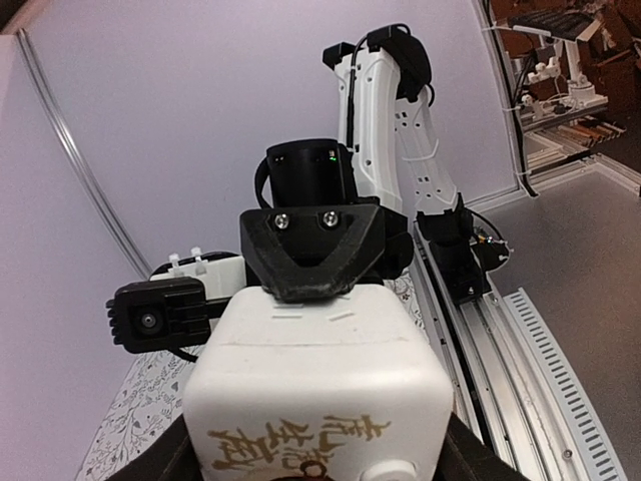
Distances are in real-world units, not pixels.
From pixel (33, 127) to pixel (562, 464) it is 1.172 metres.
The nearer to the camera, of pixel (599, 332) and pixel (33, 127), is pixel (599, 332).
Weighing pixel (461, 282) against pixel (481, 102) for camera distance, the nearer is pixel (461, 282).
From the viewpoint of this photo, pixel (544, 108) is 0.969 metres away.
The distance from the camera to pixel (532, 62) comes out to 0.603 metres.
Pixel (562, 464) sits 0.240 metres from the camera.
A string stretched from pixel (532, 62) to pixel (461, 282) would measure 0.533 metres.
